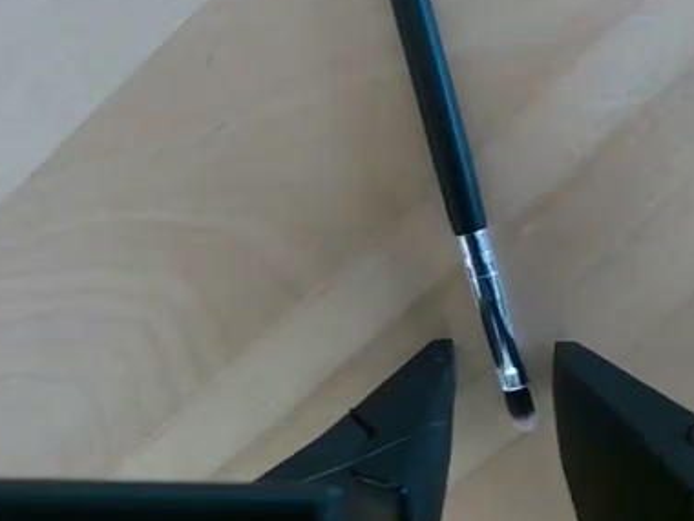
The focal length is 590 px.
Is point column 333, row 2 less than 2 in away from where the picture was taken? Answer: no
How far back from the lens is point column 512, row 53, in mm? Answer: about 86 mm
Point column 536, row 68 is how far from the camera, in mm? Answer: about 86 mm
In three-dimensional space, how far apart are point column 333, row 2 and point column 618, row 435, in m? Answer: about 0.072 m
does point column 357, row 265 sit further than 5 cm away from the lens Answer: yes
